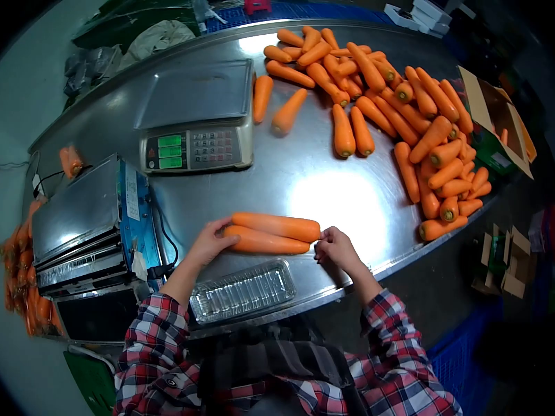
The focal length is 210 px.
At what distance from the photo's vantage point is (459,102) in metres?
0.37

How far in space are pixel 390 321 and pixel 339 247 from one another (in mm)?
190

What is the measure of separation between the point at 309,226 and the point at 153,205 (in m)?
0.42

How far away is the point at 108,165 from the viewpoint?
0.36 m

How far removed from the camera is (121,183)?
1.259 feet

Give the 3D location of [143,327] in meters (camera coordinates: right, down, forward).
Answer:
(-0.212, 0.187, 0.249)

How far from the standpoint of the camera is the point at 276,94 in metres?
0.64

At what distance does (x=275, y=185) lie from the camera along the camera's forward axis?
1.779 feet

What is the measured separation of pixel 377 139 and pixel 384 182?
0.14 metres

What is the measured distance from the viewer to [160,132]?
48.8cm

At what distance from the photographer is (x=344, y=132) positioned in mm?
544

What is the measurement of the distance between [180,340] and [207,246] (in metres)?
0.19

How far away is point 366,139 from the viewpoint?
54.6cm

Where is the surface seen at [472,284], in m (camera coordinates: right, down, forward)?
(1.396, 0.553, 0.970)

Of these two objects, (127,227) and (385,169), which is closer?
(127,227)

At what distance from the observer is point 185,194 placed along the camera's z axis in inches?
22.04

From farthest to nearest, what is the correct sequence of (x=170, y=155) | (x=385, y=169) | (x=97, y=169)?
(x=385, y=169) > (x=170, y=155) > (x=97, y=169)

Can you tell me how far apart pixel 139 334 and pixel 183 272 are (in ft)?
0.48

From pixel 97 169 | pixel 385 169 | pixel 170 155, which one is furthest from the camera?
pixel 385 169

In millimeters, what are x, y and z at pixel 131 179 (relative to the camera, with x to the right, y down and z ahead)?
(-356, -69, 431)

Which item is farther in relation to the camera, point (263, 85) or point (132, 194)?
point (263, 85)

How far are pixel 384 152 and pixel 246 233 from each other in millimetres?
466

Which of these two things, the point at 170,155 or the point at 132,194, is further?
the point at 170,155
